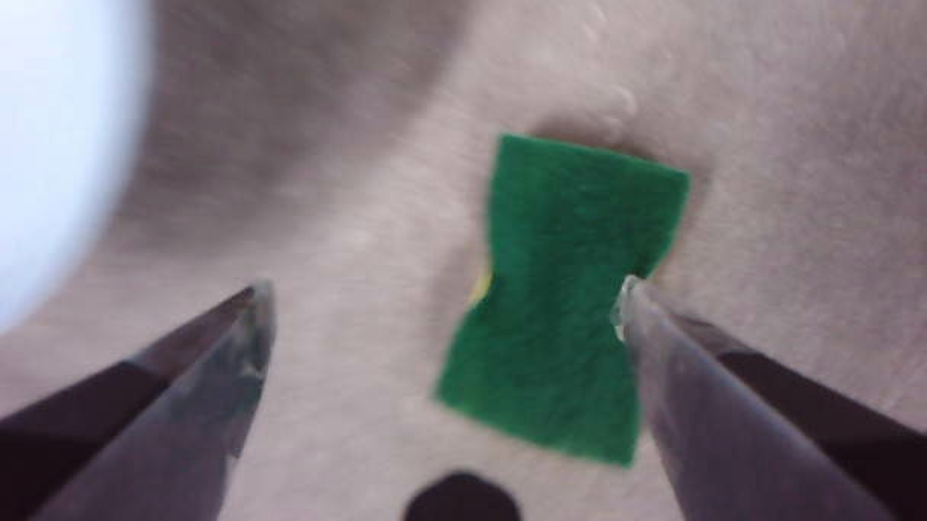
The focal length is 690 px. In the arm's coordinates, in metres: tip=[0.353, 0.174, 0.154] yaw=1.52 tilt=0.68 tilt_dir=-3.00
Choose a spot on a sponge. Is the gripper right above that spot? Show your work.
Sponge: pixel (564, 293)
Going straight down, the gripper lands at: (494, 331)
Error right in the picture ≈ 0.024 m
Error up in the picture ≈ 0.013 m
Picture right, in the arm's axes = (cos(yaw), sin(yaw)) = (cos(1.52), sin(1.52)) = (0.051, 0.999)
Picture up, in the arm's axes = (-sin(yaw), cos(yaw)) = (-0.999, 0.051)
Move = error right × picture right + error up × picture up = 0.024 × (0.051, 0.999) + 0.013 × (-0.999, 0.051) = (-0.012, 0.025) m
New position = tip + move = (0.353, 0.174) + (-0.012, 0.025) = (0.341, 0.199) m
Length of the move = √((-0.012)² + 0.025²) = 0.028 m
Lined up (within 0.02 m)? 0.028 ≥ 0.02, so no
